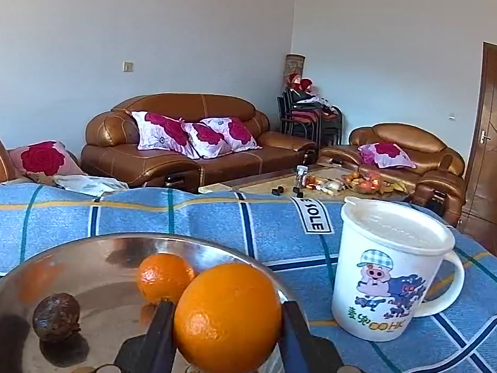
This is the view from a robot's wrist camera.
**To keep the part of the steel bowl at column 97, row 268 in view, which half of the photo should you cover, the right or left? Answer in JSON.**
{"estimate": "right"}

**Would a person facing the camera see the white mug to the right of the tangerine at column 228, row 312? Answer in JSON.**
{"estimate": "no"}

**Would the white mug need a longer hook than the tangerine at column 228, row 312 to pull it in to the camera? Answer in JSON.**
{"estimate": "yes"}

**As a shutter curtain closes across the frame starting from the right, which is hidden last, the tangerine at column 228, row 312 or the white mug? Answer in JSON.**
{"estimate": "the tangerine"}

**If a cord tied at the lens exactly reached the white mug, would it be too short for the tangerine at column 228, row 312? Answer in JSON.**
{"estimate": "no"}

